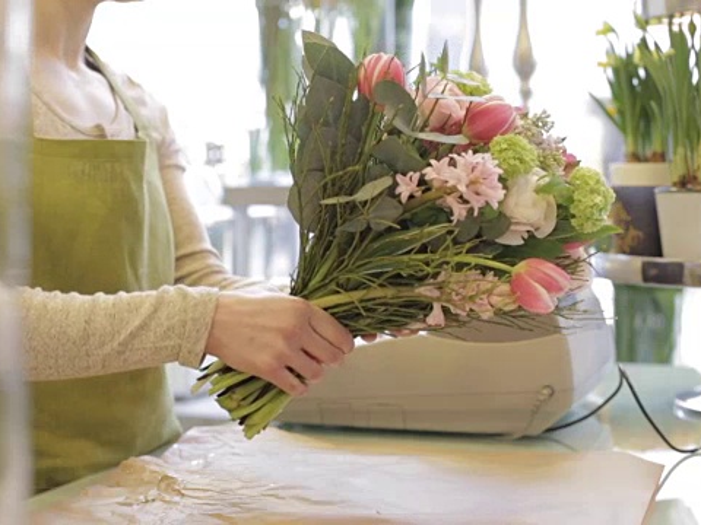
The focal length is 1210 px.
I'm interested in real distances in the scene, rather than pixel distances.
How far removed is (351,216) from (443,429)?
1.53ft

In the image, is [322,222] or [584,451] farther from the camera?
[584,451]

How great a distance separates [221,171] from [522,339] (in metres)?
1.11

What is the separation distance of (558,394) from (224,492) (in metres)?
0.43

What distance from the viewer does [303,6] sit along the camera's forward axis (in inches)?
84.9

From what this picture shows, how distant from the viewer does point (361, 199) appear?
2.96ft

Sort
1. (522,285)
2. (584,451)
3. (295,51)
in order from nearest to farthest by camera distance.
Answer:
(522,285)
(584,451)
(295,51)

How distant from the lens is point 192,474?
1.10m

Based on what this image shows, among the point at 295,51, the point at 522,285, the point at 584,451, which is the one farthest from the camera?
the point at 295,51

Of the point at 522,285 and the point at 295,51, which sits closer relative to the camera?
the point at 522,285

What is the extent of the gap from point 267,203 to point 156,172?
2.95 feet

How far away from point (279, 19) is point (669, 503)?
138 centimetres

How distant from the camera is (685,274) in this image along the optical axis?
1.37 meters

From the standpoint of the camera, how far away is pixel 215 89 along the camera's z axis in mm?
2296

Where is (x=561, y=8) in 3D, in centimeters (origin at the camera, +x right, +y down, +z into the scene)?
(36, -44, 209)

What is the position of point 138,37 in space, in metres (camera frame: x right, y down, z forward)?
(-0.40, -0.43, 2.29)

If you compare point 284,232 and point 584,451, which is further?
point 284,232

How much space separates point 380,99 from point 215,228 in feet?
4.71

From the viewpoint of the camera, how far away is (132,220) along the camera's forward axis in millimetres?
1181

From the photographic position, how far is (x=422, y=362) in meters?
1.32

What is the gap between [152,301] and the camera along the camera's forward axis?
1051 mm

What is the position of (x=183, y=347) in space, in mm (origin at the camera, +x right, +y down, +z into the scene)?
(-144, 74, 1047)

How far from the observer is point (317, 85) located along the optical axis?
3.10 feet
